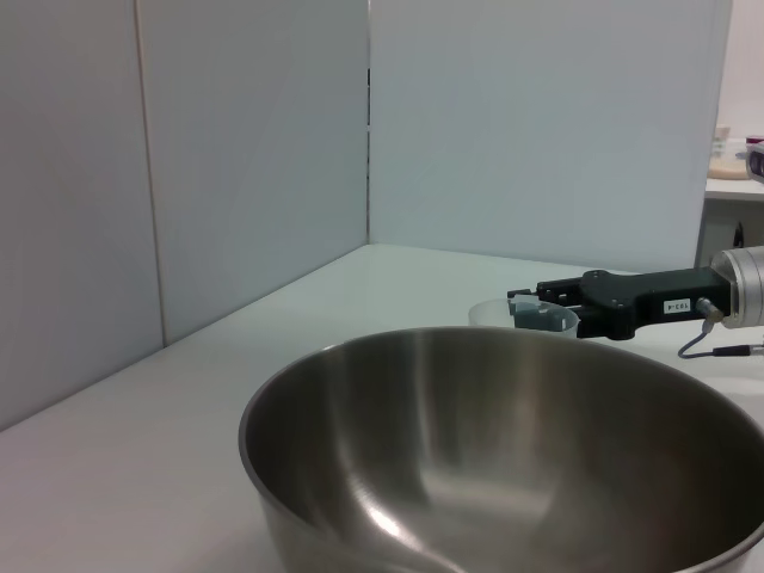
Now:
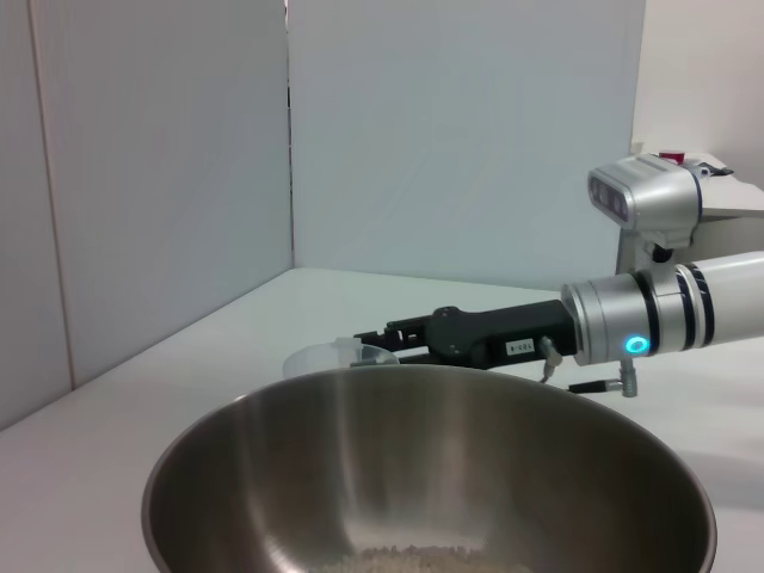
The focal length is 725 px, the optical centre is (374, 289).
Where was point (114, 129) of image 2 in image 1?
[210, 102]
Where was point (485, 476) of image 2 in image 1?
[557, 437]
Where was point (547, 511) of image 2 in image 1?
[617, 471]
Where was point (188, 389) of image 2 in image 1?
[271, 349]
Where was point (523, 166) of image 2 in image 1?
[604, 147]
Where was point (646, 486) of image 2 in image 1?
[718, 447]
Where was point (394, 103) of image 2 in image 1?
[475, 82]
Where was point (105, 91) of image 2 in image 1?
[204, 65]
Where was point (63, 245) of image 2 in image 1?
[163, 209]
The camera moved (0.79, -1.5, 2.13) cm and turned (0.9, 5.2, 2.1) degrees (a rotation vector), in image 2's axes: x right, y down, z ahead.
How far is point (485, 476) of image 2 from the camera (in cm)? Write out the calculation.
In image 1: (557, 437)
Lens distortion: small
Without the rotation = (557, 437) rotated by (-0.9, -5.2, -2.1) degrees = (494, 440)
Parallax in y = 440 - 476 = -36 px
Pixels from centre = 440 - 289 = 151 px
Depth = (focal length * move down - pixels from centre * move ahead) / parallax = (725 * (-1.5) - 151 * 2.13) / (-36) = (-1087.5 - 321.63) / (-36) = -1409.13 / (-36) = 39.1 cm
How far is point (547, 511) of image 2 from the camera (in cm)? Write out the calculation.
In image 1: (617, 471)
Lens distortion: small
Without the rotation = (617, 471) rotated by (-0.9, -5.2, -2.1) degrees = (553, 471)
Parallax in y = 471 - 511 = -40 px
Pixels from centre = 471 - 289 = 182 px
Depth = (focal length * move down - pixels from centre * move ahead) / parallax = (725 * (-1.5) - 182 * 2.13) / (-40) = (-1087.5 - 387.66) / (-40) = -1475.16 / (-40) = 36.9 cm
